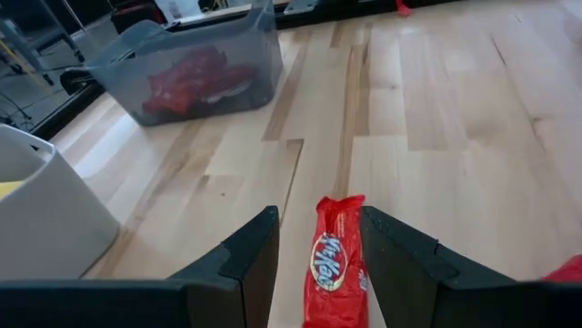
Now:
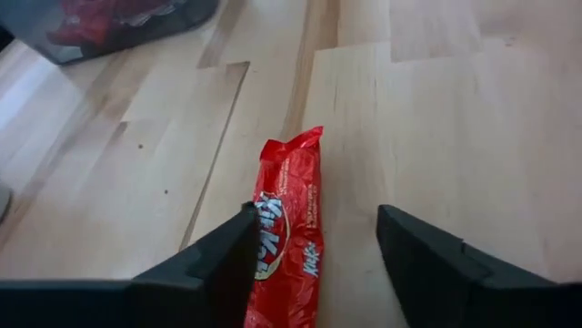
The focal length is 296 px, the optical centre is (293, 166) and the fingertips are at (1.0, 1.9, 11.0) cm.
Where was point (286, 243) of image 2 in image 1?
[346, 269]
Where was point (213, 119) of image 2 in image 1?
[279, 181]
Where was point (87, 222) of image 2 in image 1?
[185, 250]
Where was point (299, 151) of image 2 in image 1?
[350, 209]
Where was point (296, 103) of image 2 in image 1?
[342, 174]
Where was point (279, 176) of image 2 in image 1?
[336, 224]
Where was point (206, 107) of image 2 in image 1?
[273, 171]
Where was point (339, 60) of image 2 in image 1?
[371, 145]
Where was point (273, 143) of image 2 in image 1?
[327, 199]
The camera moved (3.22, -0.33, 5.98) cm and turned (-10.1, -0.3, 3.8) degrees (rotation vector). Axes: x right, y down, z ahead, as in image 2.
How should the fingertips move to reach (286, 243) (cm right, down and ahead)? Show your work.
Same point in image 1: (346, 269)
Lens distortion: small
With the camera's turn undone = (346, 269) rotated by (10.1, 0.3, -3.8) degrees = (350, 210)
Shift in x = 350 − 286 = 64 px
Pixels from centre = 350 − 293 = 57 px
Depth = (focal length × move right − pixels from centre × move ahead) ÷ shift = (296 × 3.22 − 57 × 5.98) ÷ 64 = (953.12 − 340.86) ÷ 64 = 612.26 ÷ 64 = 9.6 cm
Right of the camera = (x − centre x) × depth ÷ focal length = (286 − 293) × 9.6 ÷ 296 = -0.2 cm
Down from the camera = (y − centre y) × depth ÷ focal length = (243 − 166) × 9.6 ÷ 296 = 2.5 cm
Offset = (right, down, depth) − fingertips = (-0.2, 2.5, 9.6) − (1.0, 1.9, 11.0) = (-1.2, 0.6, -1.4) cm
Between the fingers? yes
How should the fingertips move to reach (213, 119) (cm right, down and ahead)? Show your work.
Same point in image 1: (279, 181)
Lens distortion: small
With the camera's turn undone = (279, 181) rotated by (10.1, 0.3, -3.8) degrees = (280, 130)
Shift in x = 280 − 213 = 67 px
Pixels from centre = 280 − 293 = -13 px
Depth = (focal length × move right − pixels from centre × move ahead) ÷ shift = (296 × 3.22 − (-13) × 5.98) ÷ 67 = (953.12 − (-77.74)) ÷ 67 = 1030.86 ÷ 67 = 15.4 cm
Right of the camera = (x − centre x) × depth ÷ focal length = (213 − 293) × 15.4 ÷ 296 = -4.2 cm
Down from the camera = (y − centre y) × depth ÷ focal length = (119 − 166) × 15.4 ÷ 296 = -2.4 cm
Offset = (right, down, depth) − fingertips = (-4.2, -2.4, 15.4) − (1.0, 1.9, 11.0) = (-5.2, -4.3, 4.4) cm
Between the fingers? no
